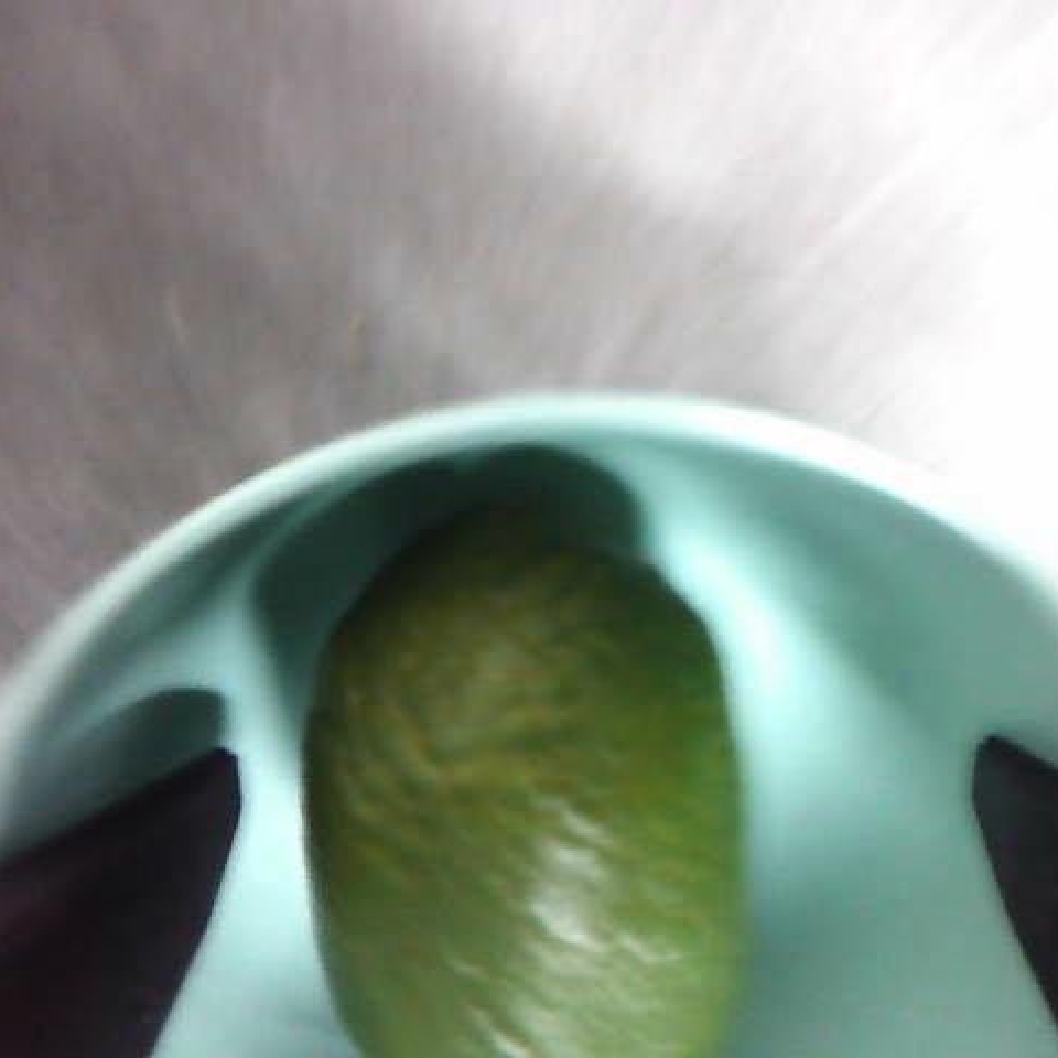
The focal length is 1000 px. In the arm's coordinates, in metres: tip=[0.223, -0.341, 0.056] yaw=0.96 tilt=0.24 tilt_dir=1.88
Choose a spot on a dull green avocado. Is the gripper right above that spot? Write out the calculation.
Dull green avocado: at (525, 818)
Where the gripper would land: (619, 770)
Offset right in the picture ≈ -0.013 m
Offset up in the picture ≈ 0.002 m
Picture right, in the arm's axes = (cos(yaw), sin(yaw)) = (cos(0.96), sin(0.96)) = (0.574, 0.819)
Picture up, in the arm's axes = (-sin(yaw), cos(yaw)) = (-0.819, 0.574)
Move = offset right × picture right + offset up × picture up = -0.013 × (0.574, 0.819) + 0.002 × (-0.819, 0.574) = (-0.009, -0.009) m
Target = tip + move = (0.223, -0.341) + (-0.009, -0.009) = (0.214, -0.350) m
Length of the move = √((-0.009)² + (-0.009)²) = 0.013 m
Lined up (within 0.02 m)? 0.013 < 0.02, so yes
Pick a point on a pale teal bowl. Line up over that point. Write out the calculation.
Pale teal bowl: at (860, 664)
Where the gripper would land: (619, 770)
Offset right in the picture ≈ 0.038 m
Offset up in the picture ≈ 0.006 m
Picture right, in the arm's axes = (cos(yaw), sin(yaw)) = (cos(0.96), sin(0.96)) = (0.574, 0.819)
Picture up, in the arm's axes = (-sin(yaw), cos(yaw)) = (-0.819, 0.574)
Move = offset right × picture right + offset up × picture up = 0.038 × (0.574, 0.819) + 0.006 × (-0.819, 0.574) = (0.017, 0.035) m
Target = tip + move = (0.223, -0.341) + (0.017, 0.035) = (0.240, -0.306) m
Length of the move = √(0.017² + 0.035²) = 0.039 m
Lined up before the move (within 0.02 m)? 0.039 ≥ 0.02, so no
